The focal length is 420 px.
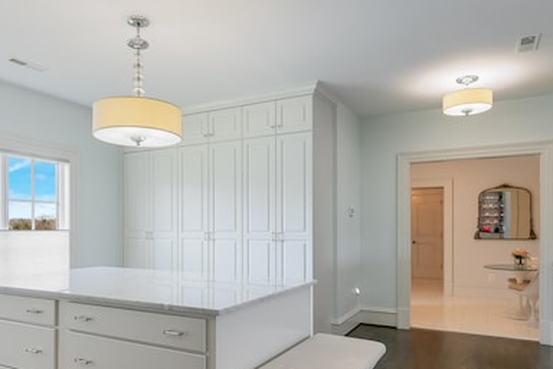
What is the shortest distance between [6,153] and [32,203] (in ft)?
1.90

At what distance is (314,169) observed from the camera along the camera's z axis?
4.00 meters

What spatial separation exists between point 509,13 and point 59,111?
4120 mm

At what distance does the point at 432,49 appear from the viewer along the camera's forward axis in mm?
3355

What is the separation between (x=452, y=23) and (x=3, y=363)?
11.6 feet

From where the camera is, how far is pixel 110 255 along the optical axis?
492 cm

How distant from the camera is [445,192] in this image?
25.4 ft

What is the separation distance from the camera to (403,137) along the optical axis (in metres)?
5.08

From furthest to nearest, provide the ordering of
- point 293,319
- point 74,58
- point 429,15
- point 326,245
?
1. point 326,245
2. point 74,58
3. point 429,15
4. point 293,319

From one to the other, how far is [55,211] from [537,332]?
554 centimetres

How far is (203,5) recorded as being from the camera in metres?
2.64

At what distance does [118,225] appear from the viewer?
5.09 meters

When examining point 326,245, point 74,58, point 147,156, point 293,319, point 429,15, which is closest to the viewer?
point 293,319

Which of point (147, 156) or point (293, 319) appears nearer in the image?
point (293, 319)

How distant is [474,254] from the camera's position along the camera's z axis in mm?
7383

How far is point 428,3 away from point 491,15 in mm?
469

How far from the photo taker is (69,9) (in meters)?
2.64

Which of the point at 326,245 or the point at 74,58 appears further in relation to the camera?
the point at 326,245

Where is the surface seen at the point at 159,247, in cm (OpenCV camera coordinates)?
(-140, 75, 481)

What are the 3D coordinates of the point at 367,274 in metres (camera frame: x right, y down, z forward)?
(1.11, 1.12, 5.10)

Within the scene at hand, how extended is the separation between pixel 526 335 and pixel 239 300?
412 cm

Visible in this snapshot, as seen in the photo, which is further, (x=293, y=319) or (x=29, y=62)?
(x=29, y=62)

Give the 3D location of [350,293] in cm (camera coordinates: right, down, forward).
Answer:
(84, 127, 477)
